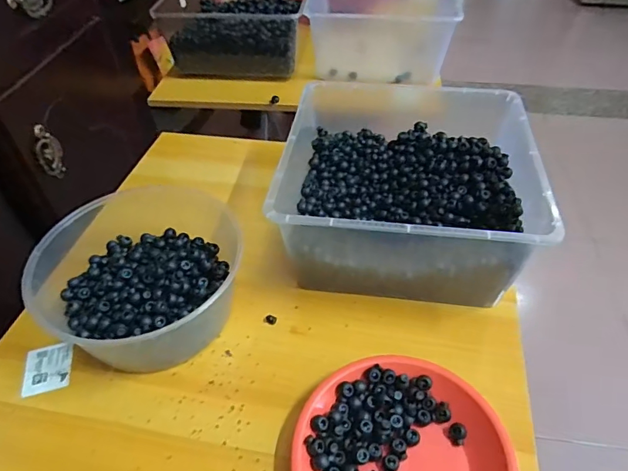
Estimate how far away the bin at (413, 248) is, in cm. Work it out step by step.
Edges: (263, 209), (559, 209)
Actual size ≈ 38.3 cm
Size in the image = 559 − 263 = 296 px
Focal length ≈ 460 px
Depth = focal length × actual size ÷ size in the image = 460 × 38.3 ÷ 296 = 59.5 cm
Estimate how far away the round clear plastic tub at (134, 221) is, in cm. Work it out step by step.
Edges: (22, 276), (235, 276)
Actual size ≈ 26.3 cm
Size in the image = 235 − 22 = 213 px
Depth = focal length × actual size ÷ size in the image = 460 × 26.3 ÷ 213 = 56.8 cm
